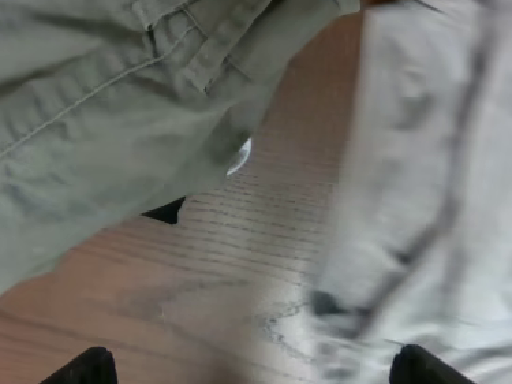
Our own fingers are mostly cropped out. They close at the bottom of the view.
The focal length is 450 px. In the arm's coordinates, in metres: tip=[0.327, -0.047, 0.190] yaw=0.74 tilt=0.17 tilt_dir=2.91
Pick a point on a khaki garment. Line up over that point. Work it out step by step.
Khaki garment: pixel (43, 94)
Going straight down, the gripper lands at: (284, 168)
Error right in the image ~ -0.081 m
Error up in the image ~ 0.052 m
Image right, in the arm's axes = (cos(yaw), sin(yaw)) = (cos(0.74), sin(0.74)) = (0.738, 0.674)
Image up, in the arm's axes = (-sin(yaw), cos(yaw)) = (-0.674, 0.738)
Move = error right * image right + error up * image up = -0.081 * (0.738, 0.674) + 0.052 * (-0.674, 0.738) = (-0.095, -0.016) m
Goal = tip + move = (0.327, -0.047) + (-0.095, -0.016) = (0.232, -0.063) m
Distance to move = sqrt((-0.095)**2 + (-0.016)**2) = 0.096 m
Lined up already (within 0.02 m)? 0.096 >= 0.02, so no
